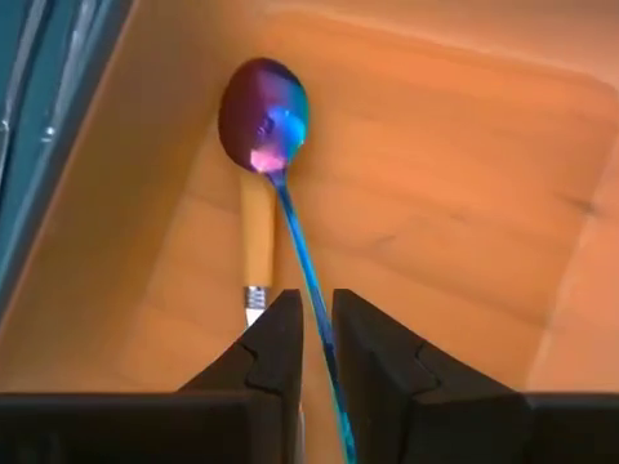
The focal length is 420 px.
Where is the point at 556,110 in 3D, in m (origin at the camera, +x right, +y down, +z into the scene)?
(0.102, -0.050, 0.179)

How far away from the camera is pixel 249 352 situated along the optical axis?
0.069 meters

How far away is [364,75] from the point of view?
0.194m

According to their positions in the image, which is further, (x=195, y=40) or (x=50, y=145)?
(x=195, y=40)

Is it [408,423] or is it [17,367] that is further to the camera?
[17,367]

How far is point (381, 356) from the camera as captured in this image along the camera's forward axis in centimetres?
7.1

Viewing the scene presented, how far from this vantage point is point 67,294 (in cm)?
16.1

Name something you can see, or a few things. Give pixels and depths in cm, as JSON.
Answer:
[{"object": "orange-handled spoon", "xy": [257, 226], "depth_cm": 18.9}]

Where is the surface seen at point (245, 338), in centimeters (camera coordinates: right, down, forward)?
(-1.2, 1.9, 7.5)

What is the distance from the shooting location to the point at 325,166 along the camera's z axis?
192 mm

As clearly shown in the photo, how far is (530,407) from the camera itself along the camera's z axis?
3.7cm

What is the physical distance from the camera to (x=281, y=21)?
0.204 m

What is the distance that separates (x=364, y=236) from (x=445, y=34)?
0.097m

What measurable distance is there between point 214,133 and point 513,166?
0.136 m

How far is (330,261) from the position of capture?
0.187 metres

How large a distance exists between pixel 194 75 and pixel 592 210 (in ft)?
0.585

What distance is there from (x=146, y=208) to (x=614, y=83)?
20.7cm

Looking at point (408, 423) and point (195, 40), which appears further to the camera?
point (195, 40)
